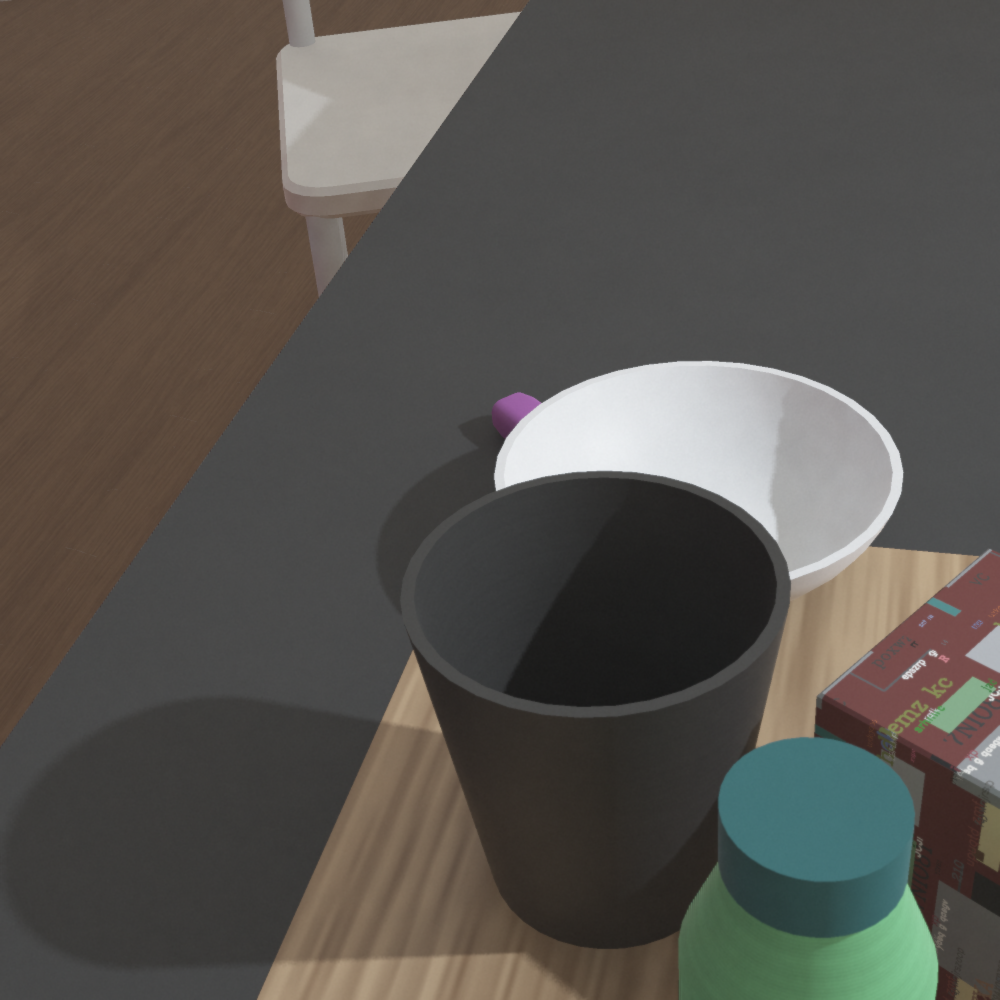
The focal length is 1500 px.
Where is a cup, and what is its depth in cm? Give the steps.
Pixel: (595, 633)
Endpoints: (518, 916), (625, 471)
Size in the image = √((625 − 518)² + (916 − 471)²) = 458 px
Physical size ≈ 11.0 cm
Distance from the camera = focal length × physical size / size in the image = 1500 × 11.0 / 458 = 36.0 cm
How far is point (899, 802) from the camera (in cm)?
23.3
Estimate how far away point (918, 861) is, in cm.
31.8
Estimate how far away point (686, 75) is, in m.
0.82
